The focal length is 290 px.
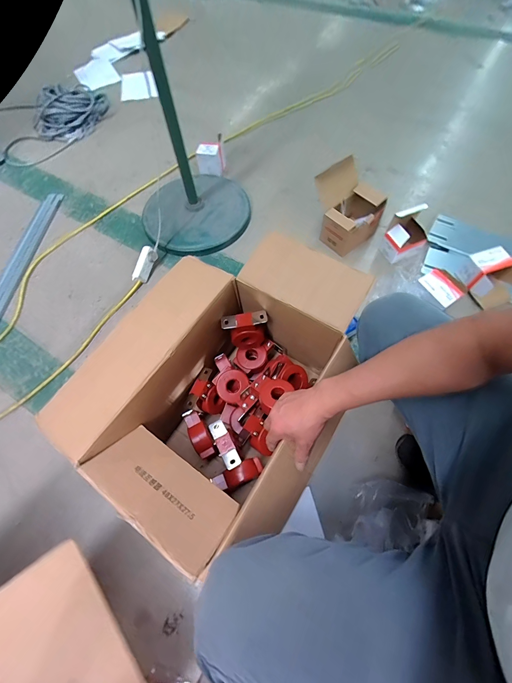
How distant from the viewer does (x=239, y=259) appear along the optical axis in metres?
1.039

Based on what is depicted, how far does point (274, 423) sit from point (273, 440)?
3.8cm

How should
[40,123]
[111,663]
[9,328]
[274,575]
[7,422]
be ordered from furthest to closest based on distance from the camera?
[40,123] > [9,328] > [7,422] > [111,663] > [274,575]

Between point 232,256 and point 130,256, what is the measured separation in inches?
14.26

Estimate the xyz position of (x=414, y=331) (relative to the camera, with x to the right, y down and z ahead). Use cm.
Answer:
(25.8, -1.6, 47.8)

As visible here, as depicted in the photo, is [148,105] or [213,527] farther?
[148,105]

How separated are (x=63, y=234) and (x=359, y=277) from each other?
110.3 centimetres

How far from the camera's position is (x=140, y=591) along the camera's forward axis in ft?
2.083

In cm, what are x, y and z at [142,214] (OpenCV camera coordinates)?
(-42.3, -47.6, 109.8)

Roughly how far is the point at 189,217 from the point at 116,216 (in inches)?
11.83

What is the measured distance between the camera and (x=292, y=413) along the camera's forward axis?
1.585 ft

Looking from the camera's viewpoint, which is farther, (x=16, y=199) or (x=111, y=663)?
(x=16, y=199)

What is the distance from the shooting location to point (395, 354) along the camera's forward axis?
424 millimetres

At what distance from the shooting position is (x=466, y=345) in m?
0.365

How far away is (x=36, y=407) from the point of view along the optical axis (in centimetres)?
82.0

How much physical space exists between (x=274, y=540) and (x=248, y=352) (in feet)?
1.546

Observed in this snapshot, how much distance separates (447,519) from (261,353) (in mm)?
495

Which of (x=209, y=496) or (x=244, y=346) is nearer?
(x=209, y=496)

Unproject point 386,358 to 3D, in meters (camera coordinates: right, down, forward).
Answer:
(0.193, 0.025, 0.433)

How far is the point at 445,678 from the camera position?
0.297 metres

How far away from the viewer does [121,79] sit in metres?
1.586

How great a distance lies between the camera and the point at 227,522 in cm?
50.7

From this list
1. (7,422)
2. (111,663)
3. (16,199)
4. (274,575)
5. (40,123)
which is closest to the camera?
(274,575)
